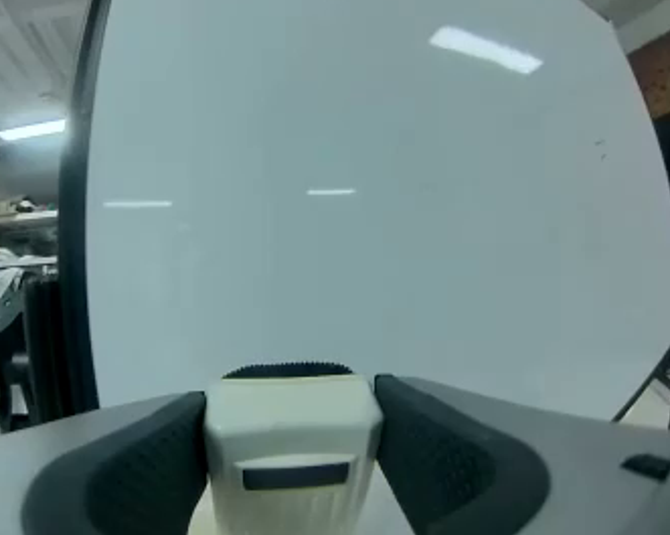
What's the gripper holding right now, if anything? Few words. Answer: A cream block with a dark pad
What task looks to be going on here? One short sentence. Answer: It looks like the whiteboard is being wiped clean.
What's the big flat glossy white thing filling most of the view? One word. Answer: Whiteboard
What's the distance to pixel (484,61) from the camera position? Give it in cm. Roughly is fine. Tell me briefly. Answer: Along the camera's viewing axis, pixel (484,61) is 28 centimeters out.
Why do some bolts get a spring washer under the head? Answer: It helps keep the bolt from working loose under vibration.
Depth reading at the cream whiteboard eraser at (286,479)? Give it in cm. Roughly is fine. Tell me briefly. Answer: Along the camera's viewing axis, the cream whiteboard eraser at (286,479) is 8 centimeters out.
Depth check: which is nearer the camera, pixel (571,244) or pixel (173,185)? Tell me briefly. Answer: Between pixel (173,185) and pixel (571,244), the nearer to the camera turns out to be pixel (173,185).
